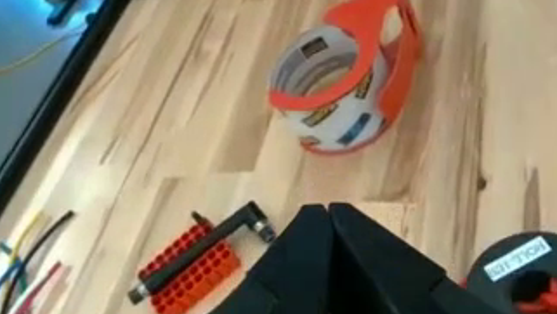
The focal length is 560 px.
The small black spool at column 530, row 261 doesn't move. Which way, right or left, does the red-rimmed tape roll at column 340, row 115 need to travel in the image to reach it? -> Right.
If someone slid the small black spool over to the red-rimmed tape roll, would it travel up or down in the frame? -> Up.
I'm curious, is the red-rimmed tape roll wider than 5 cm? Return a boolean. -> True
